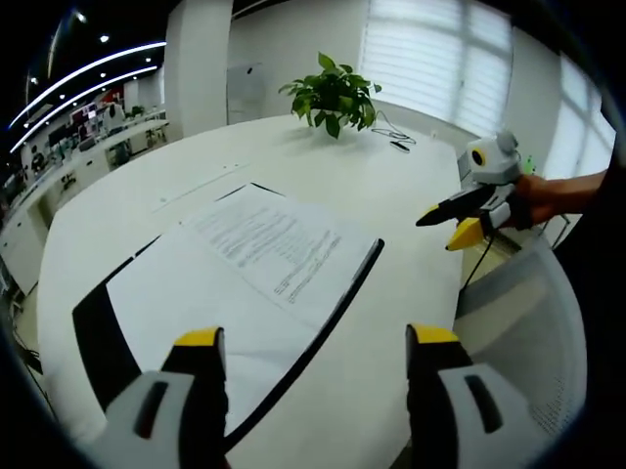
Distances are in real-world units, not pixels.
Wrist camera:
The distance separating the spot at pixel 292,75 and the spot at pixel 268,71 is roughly 45.3 centimetres.
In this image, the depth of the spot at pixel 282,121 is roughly 109.2 centimetres.
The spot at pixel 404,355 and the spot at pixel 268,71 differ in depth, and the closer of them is the spot at pixel 404,355.
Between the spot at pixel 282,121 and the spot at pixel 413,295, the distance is 117.8 centimetres.
